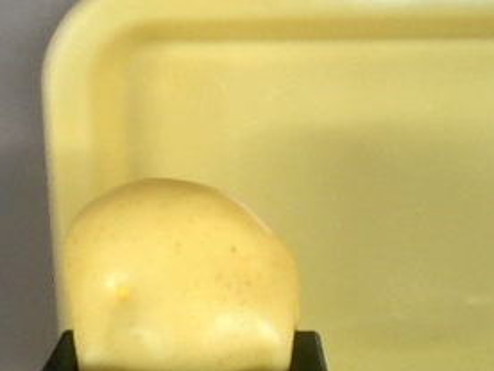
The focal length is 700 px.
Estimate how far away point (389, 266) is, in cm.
28.7
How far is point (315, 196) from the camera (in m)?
0.279
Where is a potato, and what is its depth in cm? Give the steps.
Location: (178, 300)
Endpoints: (79, 369), (289, 369)
Size in pixels = 289 − 79 = 210 px
Physical size ≈ 4.4 cm
Distance = focal length × physical size ÷ size in pixels = 700 × 4.4 ÷ 210 = 14.7 cm
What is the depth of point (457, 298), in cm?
29.1
